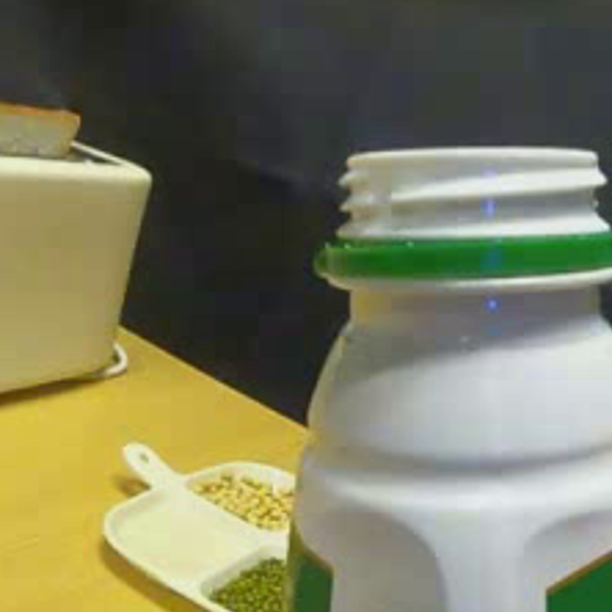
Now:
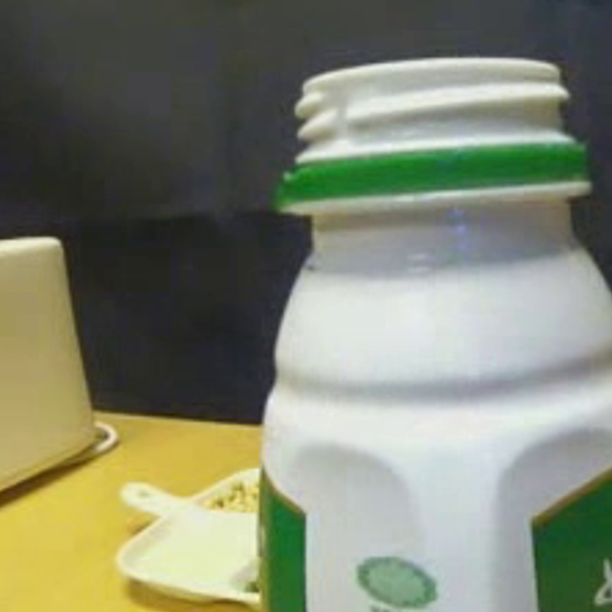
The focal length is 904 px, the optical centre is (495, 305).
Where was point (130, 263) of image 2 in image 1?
[201, 190]
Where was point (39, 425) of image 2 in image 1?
[65, 339]
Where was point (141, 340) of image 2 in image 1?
[183, 267]
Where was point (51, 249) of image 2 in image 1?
[141, 182]
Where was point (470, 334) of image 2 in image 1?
moved
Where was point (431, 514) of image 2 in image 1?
moved
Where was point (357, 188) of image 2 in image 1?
moved
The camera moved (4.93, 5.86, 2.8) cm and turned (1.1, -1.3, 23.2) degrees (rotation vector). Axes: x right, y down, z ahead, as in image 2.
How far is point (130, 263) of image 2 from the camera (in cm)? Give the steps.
Same point in image 1: (201, 190)
Lens distortion: too large to triangulate
Depth by eye ≈ 73.1 cm
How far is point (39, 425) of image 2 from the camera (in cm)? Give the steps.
Same point in image 1: (65, 339)
Lens distortion: too large to triangulate
Depth by eye ≈ 50.8 cm
